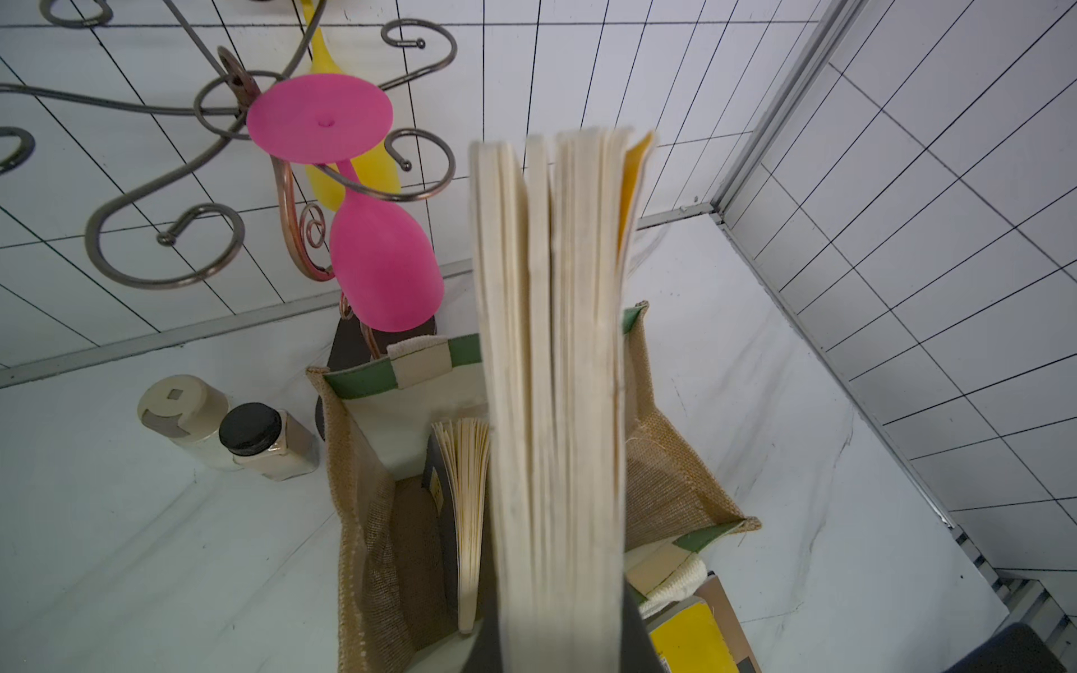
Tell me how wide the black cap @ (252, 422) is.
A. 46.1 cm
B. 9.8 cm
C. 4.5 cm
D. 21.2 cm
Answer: C
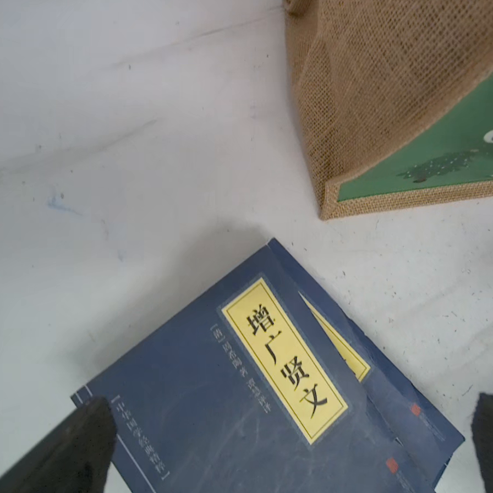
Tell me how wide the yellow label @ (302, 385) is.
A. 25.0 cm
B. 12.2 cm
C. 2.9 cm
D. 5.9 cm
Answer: C
